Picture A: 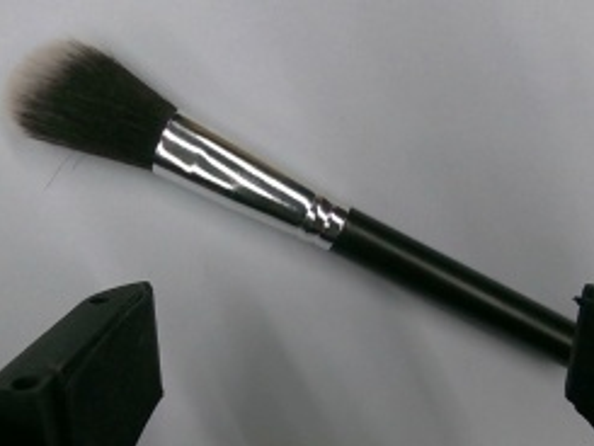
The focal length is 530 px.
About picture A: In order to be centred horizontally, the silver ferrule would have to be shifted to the right.
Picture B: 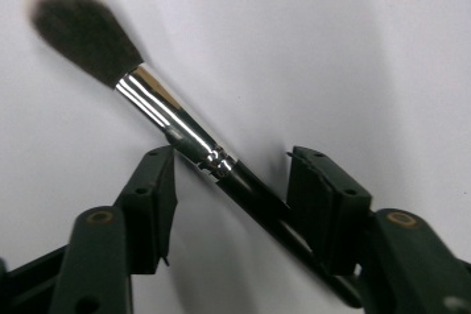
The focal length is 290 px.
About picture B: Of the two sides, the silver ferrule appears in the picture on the left.
